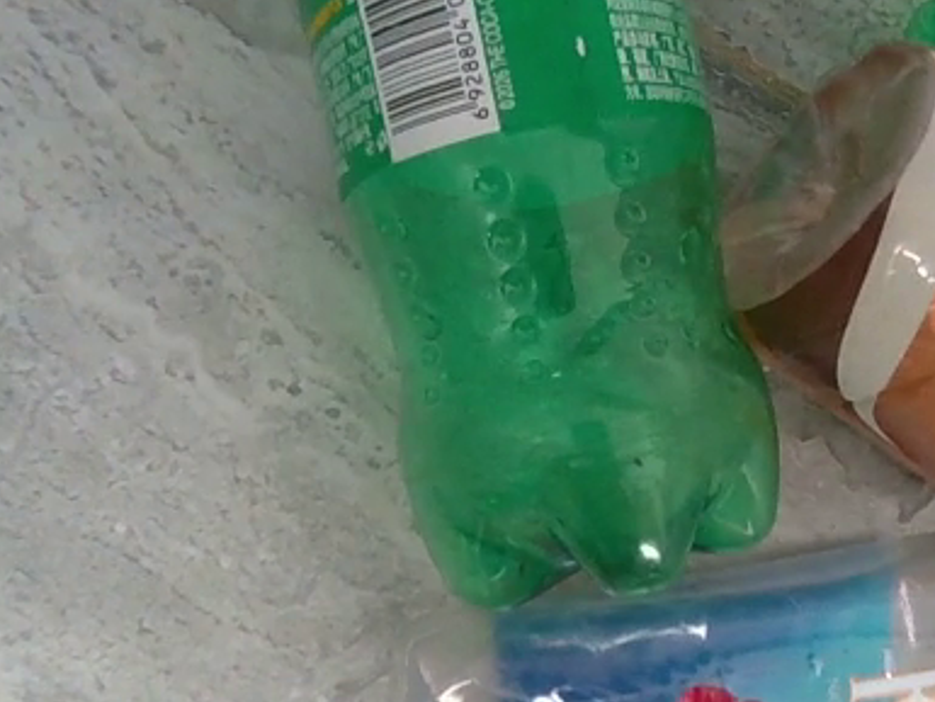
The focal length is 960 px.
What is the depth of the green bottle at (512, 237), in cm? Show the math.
Real size: about 5.4 cm
Edge pixels: (371, 267), (715, 196)
Size in pixels = sqrt((715 - 371)^2 + (267 - 196)^2) = 351 px
Depth = focal length * real size / size in pixels = 960 * 5.4 / 351 = 14.8 cm
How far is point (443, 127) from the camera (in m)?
0.13
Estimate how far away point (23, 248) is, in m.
0.17
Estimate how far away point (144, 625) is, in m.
0.17
